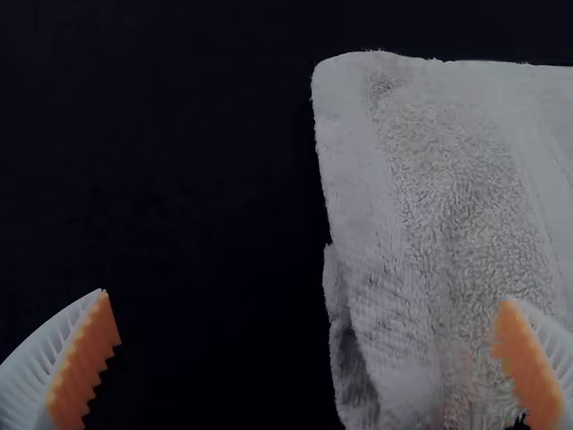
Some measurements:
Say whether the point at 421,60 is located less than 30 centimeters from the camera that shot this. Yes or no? yes
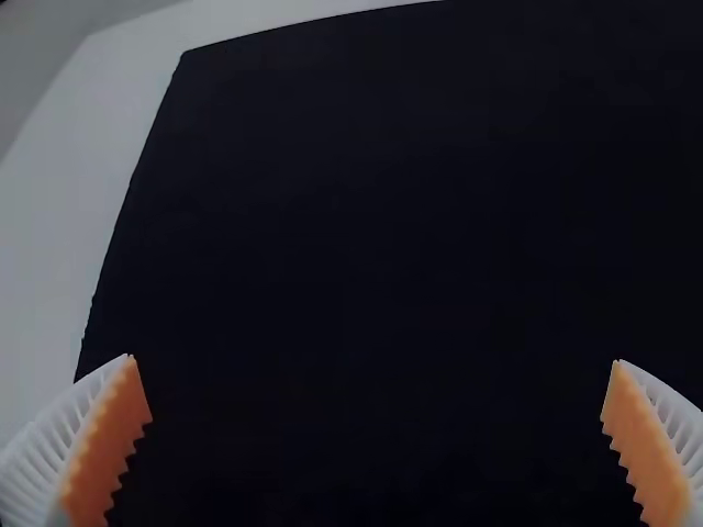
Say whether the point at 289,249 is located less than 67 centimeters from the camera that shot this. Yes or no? yes
